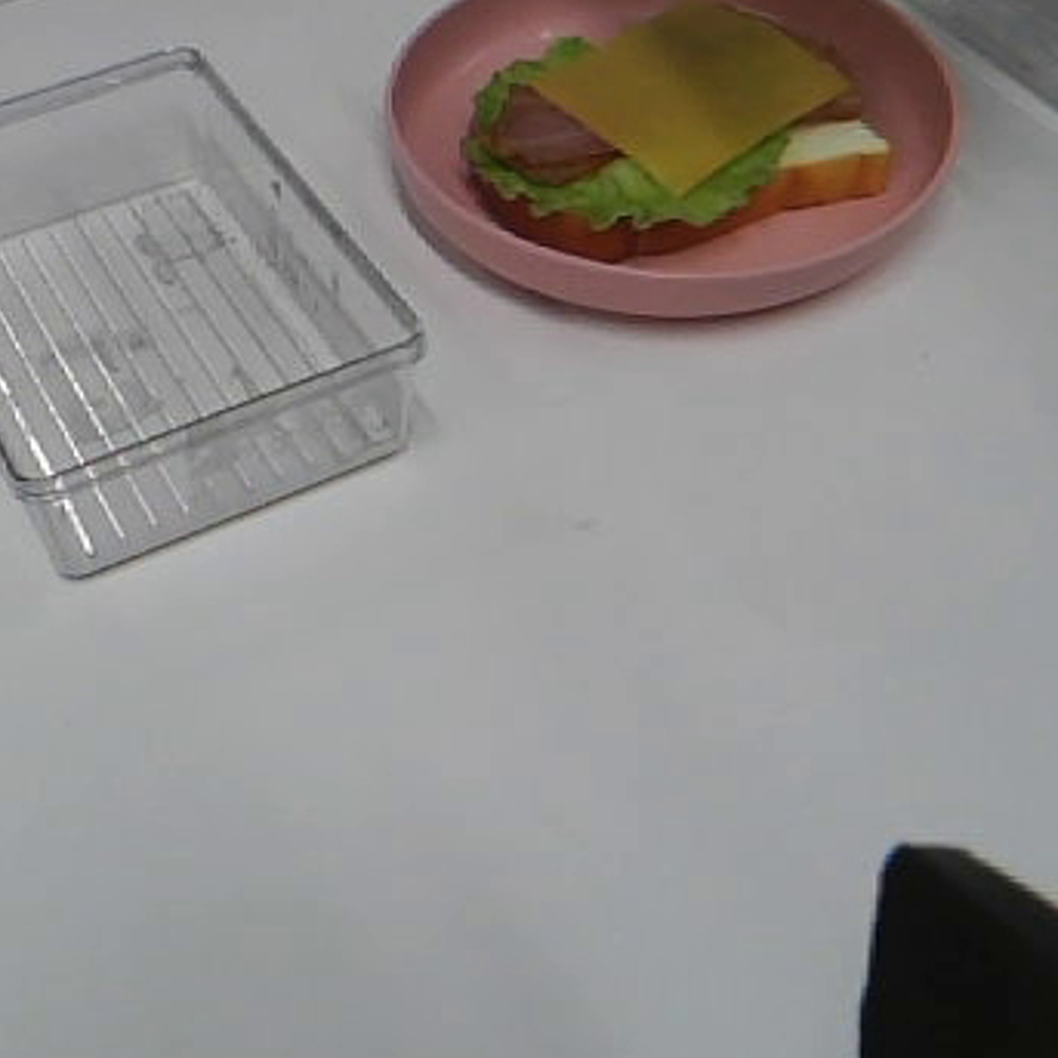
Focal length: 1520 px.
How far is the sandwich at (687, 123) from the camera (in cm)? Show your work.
Real size ≈ 14.3 cm
Edge pixels: (476, 184), (849, 78)
Apparent size = √((849 - 476)² + (184 - 78)²) = 388 px
Depth = focal length × real size / apparent size = 1520 × 14.3 / 388 = 56.0 cm
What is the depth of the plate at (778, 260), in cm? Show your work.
Real size ≈ 20.3 cm
Edge pixels: (390, 132), (957, 132)
Apparent size = 957 - 390 = 567 px
Depth = focal length × real size / apparent size = 1520 × 20.3 / 567 = 54.4 cm
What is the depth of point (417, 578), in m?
0.462
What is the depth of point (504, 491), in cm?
48.4
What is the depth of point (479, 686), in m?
0.435
